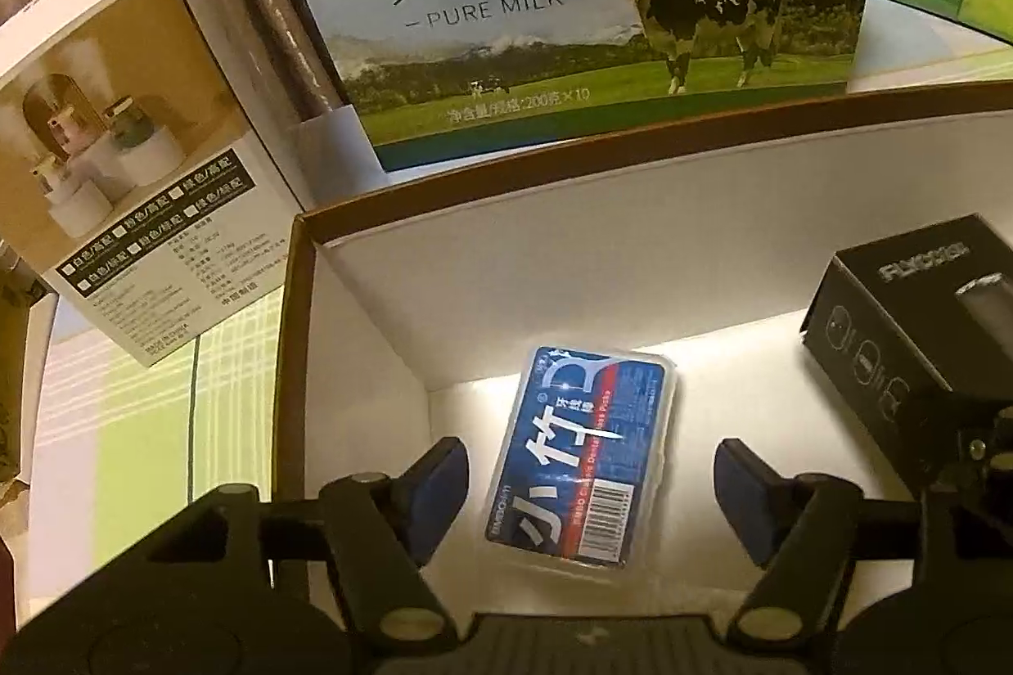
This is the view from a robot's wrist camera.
Prompt: I want the one farther from the camera, the open box or the blue floss case.
Response: blue floss case

Prompt: For a two-finger grasp, how wide is the blue floss case (cm)? A rough figure will do. Just the number.
Response: 5

Prompt: how far away is the open box at pixel column 774, row 113 from the blue floss case at pixel column 583, row 458
In cm, please. A rough figure will do. Just the number.
Response: 12

